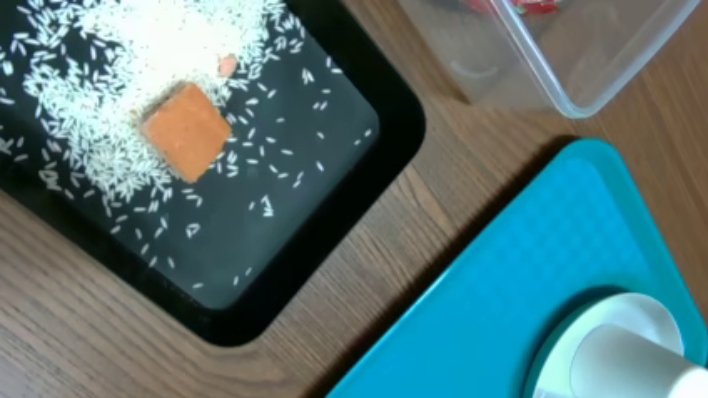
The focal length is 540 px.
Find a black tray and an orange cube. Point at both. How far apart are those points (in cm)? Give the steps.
Black tray: pixel (257, 255), depth ≈ 33.7 cm
Orange cube: pixel (187, 129), depth ≈ 28.5 cm
Gap in the image plane ≈ 7.2 cm
Depth gap = 33.7 - 28.5 = 5.2 cm
Total distance = √(gap in the image plane² + depth gap²) = √(7.2² + 5.2²) = 8.9 cm
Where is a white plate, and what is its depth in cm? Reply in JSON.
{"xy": [630, 311], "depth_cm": 47.1}
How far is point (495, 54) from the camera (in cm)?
30.9
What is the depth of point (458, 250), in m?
0.402
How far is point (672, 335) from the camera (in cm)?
48.9
